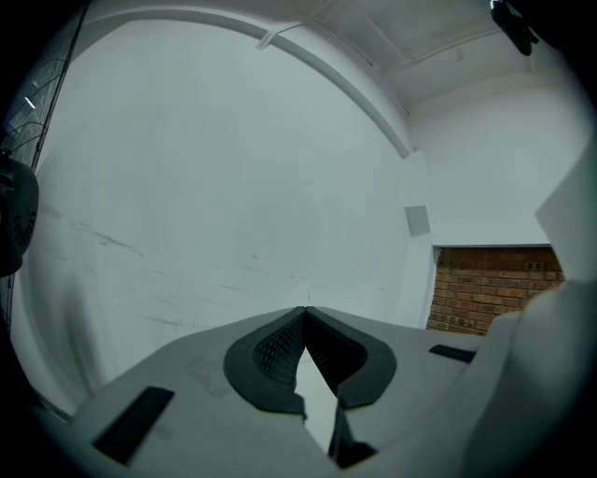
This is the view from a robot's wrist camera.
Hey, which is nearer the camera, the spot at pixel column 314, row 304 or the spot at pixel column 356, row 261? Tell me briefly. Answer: Closer: the spot at pixel column 314, row 304
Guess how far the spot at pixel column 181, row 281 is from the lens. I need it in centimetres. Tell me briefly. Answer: It's roughly 24.9 cm from the lens.
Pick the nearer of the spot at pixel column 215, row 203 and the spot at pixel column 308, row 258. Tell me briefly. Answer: That would be the spot at pixel column 215, row 203.
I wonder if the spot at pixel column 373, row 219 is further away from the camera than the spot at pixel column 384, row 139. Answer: Nope.
